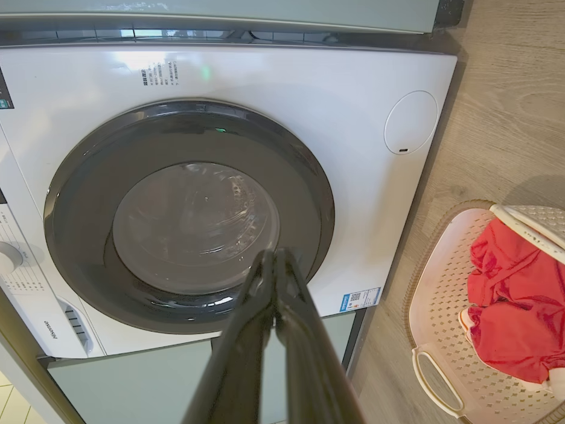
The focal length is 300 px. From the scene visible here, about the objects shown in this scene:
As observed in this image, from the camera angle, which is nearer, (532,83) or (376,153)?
(532,83)

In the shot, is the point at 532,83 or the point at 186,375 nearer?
the point at 532,83

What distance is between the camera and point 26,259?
48.0 cm

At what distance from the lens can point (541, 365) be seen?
1.254ft

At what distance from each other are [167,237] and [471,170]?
1.851 ft

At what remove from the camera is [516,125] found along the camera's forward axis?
0.453 m

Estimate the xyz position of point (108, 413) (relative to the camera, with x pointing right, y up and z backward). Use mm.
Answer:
(-457, -531, -753)

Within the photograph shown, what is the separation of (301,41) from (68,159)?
1.239ft

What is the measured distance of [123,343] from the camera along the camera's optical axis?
63.2 cm

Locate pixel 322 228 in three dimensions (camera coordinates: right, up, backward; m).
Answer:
(0.074, -0.030, -0.565)

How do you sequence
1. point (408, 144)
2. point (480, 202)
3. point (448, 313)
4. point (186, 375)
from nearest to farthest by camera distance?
point (480, 202) < point (448, 313) < point (408, 144) < point (186, 375)

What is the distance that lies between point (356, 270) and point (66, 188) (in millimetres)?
597

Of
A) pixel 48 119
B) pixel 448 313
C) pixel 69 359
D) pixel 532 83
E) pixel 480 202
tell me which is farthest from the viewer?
pixel 69 359

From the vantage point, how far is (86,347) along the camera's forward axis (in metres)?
0.615

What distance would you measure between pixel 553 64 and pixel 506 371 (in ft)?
1.409

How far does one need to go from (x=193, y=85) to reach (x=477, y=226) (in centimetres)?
44.0

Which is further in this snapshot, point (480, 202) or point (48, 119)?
point (48, 119)

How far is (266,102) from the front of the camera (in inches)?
17.79

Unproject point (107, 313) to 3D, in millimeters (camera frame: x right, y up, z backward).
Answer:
(-324, -187, -535)

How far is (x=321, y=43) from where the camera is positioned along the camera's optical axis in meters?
0.449

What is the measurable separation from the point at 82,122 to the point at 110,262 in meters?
0.241

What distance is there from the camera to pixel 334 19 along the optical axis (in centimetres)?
43.3

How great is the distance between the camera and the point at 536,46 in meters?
0.413
